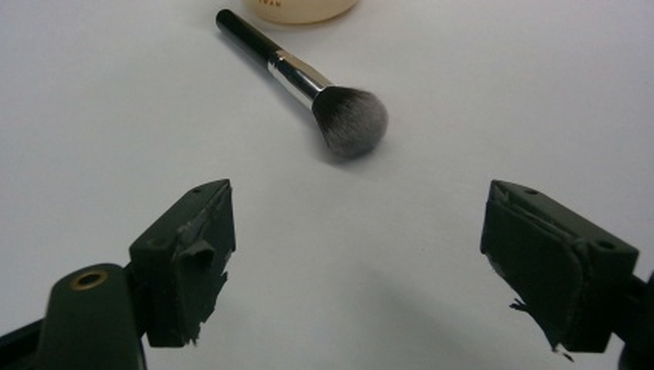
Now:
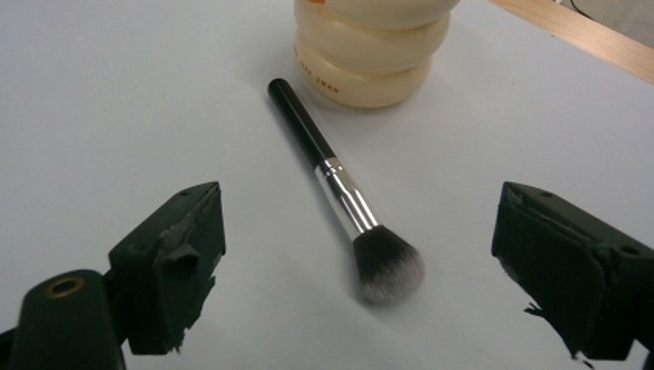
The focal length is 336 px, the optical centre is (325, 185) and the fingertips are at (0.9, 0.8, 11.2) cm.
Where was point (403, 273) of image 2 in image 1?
[361, 107]
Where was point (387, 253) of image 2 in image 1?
[344, 96]
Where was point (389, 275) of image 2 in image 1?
[347, 110]
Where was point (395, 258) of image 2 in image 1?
[352, 97]
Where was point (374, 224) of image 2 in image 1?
[324, 86]
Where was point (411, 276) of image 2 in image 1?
[369, 110]
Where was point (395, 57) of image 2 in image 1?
out of view
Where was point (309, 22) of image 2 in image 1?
out of view
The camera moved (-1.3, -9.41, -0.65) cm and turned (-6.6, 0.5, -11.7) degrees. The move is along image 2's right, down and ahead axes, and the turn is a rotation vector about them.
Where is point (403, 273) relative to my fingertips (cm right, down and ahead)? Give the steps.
In image 1: (361, 107)
Lens distortion: small
With the camera's turn undone = (361, 107) rotated by (6.6, -0.5, 11.7) degrees = (379, 74)
Disparity in y = 74 - 273 = -199 px
Pixels from centre = 74 - 185 = -111 px
Depth = (focal length * move down - pixels from centre * move ahead) / disparity = (336 * (-9.41) - (-111) * (-0.65)) / (-199) = (-3161.76 - 72.15) / (-199) = -3233.91 / (-199) = 16.3 cm
Right of the camera = (x - centre x) * depth / focal length = (403 - 325) * 16.3 / 336 = 3.8 cm
Down from the camera = (y - centre y) * depth / focal length = (273 - 185) * 16.3 / 336 = 4.3 cm
Offset = (right, down, depth) - fingertips = (3.8, 4.3, 16.3) - (0.9, 0.8, 11.2) = (2.9, 3.5, 5.1) cm
Is that point where the fingertips would close? no
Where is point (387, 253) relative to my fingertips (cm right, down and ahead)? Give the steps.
In image 1: (344, 96)
Lens distortion: small
With the camera's turn undone = (344, 96) rotated by (6.6, -0.5, 11.7) degrees = (364, 59)
Disparity in y = 59 - 253 = -194 px
Pixels from centre = 59 - 185 = -126 px
Depth = (focal length * move down - pixels from centre * move ahead) / disparity = (336 * (-9.41) - (-126) * (-0.65)) / (-194) = (-3161.76 - 81.9) / (-194) = -3243.66 / (-194) = 16.7 cm
Right of the camera = (x - centre x) * depth / focal length = (387 - 325) * 16.7 / 336 = 3.1 cm
Down from the camera = (y - centre y) * depth / focal length = (253 - 185) * 16.7 / 336 = 3.4 cm
Offset = (right, down, depth) - fingertips = (3.1, 3.4, 16.7) - (0.9, 0.8, 11.2) = (2.2, 2.6, 5.5) cm
Is that point where the fingertips would close? no
